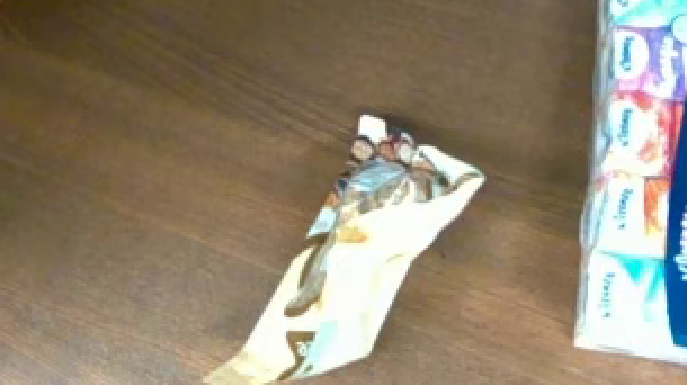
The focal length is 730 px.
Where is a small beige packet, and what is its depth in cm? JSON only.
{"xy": [404, 190], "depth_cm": 47.9}
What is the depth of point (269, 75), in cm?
60.0
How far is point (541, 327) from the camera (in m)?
0.482
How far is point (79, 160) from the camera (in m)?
0.588
